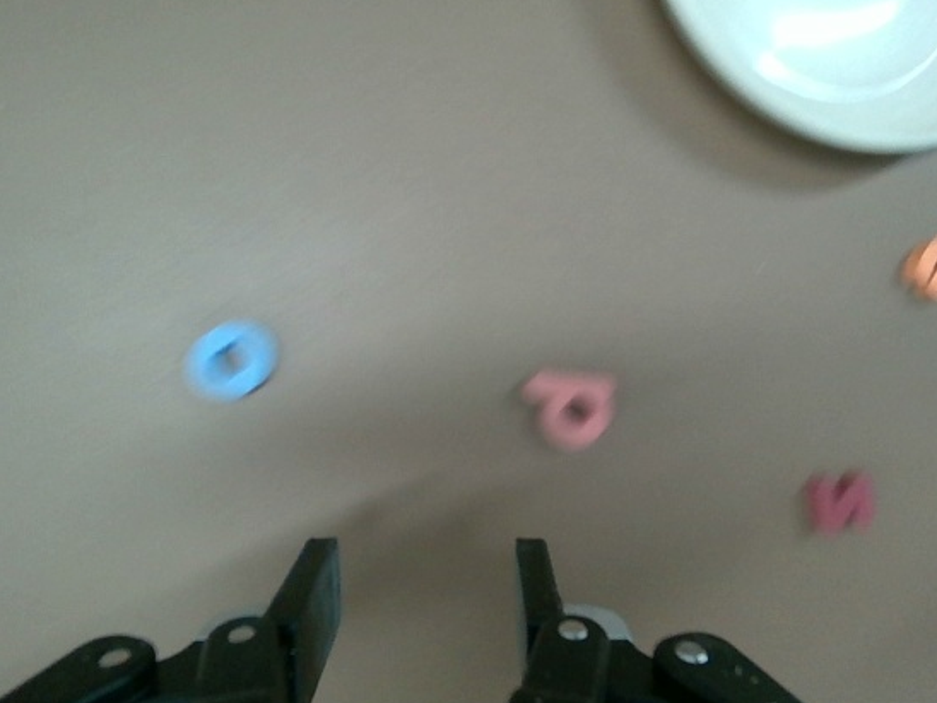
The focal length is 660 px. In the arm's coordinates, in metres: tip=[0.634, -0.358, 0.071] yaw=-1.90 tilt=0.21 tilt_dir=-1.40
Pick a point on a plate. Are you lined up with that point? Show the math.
Plate: at (855, 21)
Where the gripper would land: (399, 494)
Error right in the picture: about 0.201 m
Error up in the picture: about 0.191 m
Picture right, in the arm's axes = (cos(yaw), sin(yaw)) = (cos(-1.90), sin(-1.90)) = (-0.323, -0.946)
Picture up, in the arm's axes = (-sin(yaw), cos(yaw)) = (0.946, -0.323)
Move = error right * picture right + error up * picture up = 0.201 * (-0.323, -0.946) + 0.191 * (0.946, -0.323) = (0.116, -0.252) m
New position = tip + move = (0.634, -0.358) + (0.116, -0.252) = (0.750, -0.610) m
Distance to move = sqrt(0.116^2 + (-0.252)^2) = 0.277 m
Lined up (within 0.02 m)? 0.277 >= 0.02, so no
